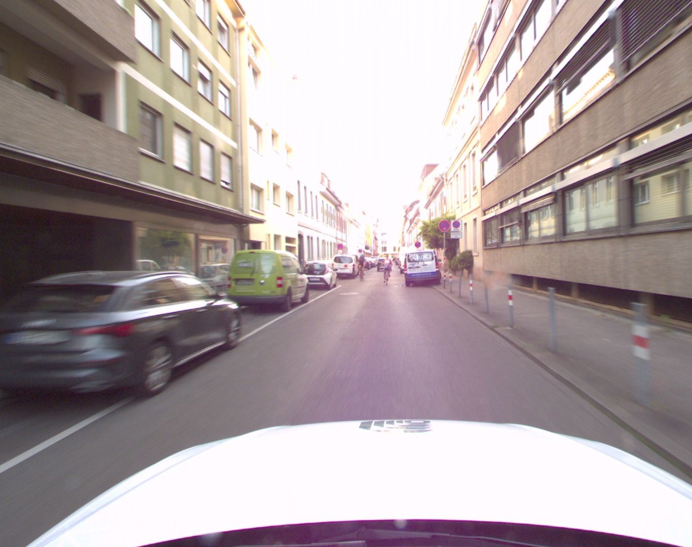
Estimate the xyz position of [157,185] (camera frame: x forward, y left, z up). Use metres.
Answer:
(13.23, 5.41, 2.57)

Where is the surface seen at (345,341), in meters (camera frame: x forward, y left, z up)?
(7.88, -0.03, -1.19)

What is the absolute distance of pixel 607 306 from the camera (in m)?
9.81

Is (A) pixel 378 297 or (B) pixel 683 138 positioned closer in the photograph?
(B) pixel 683 138

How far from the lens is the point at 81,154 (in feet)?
31.0

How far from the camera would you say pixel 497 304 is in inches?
480

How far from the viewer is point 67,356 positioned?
4723 mm

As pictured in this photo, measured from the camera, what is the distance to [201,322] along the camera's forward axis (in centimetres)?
657

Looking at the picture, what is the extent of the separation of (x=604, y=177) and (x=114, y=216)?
11552 millimetres

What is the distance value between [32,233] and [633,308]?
15.4m

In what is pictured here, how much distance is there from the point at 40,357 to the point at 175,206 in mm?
9202

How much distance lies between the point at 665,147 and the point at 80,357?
870cm

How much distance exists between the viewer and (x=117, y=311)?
4.90m

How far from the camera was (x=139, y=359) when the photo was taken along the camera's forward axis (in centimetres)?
498

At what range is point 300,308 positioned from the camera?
531 inches

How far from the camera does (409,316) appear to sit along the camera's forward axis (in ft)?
35.2

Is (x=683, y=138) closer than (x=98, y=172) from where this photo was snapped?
Yes

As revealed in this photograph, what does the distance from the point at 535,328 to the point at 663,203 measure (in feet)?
73.7

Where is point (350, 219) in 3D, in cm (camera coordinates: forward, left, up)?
(7057, -105, 872)

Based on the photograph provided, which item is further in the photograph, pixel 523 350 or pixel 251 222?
pixel 251 222

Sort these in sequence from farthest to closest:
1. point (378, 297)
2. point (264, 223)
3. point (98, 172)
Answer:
1. point (264, 223)
2. point (378, 297)
3. point (98, 172)

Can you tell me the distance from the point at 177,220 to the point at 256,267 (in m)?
3.56

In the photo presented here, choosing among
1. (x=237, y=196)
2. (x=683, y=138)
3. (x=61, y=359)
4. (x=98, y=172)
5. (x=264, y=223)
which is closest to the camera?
(x=61, y=359)
